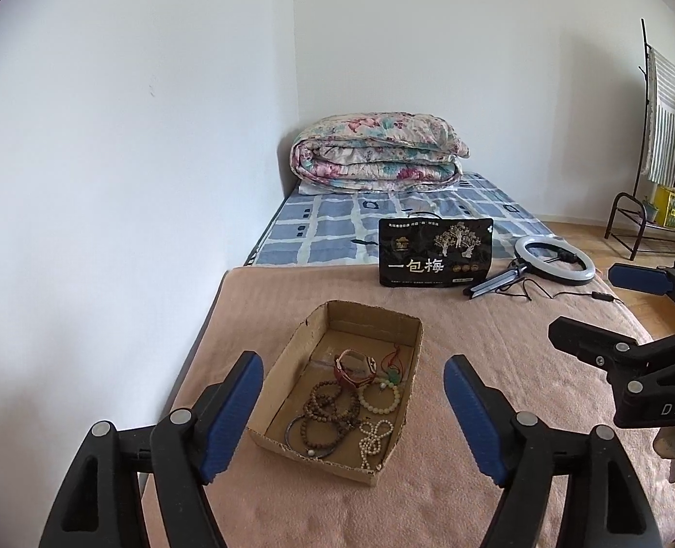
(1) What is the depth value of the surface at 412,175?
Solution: around 1.173 m
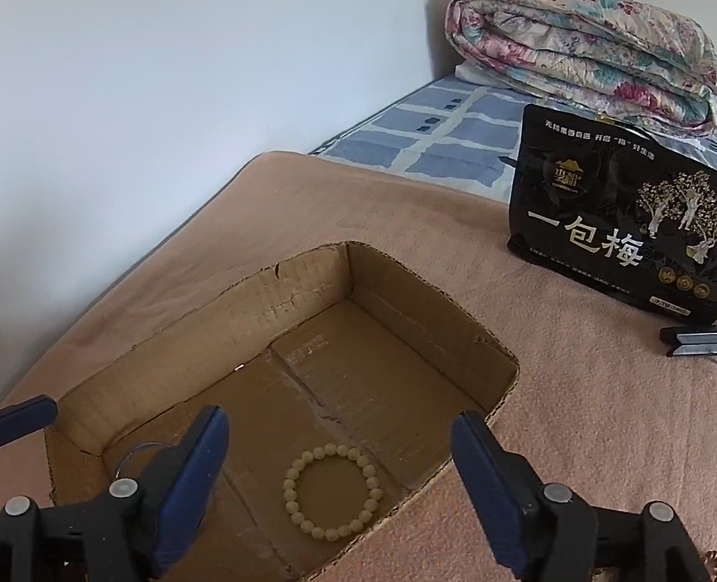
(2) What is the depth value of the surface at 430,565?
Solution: around 0.180 m
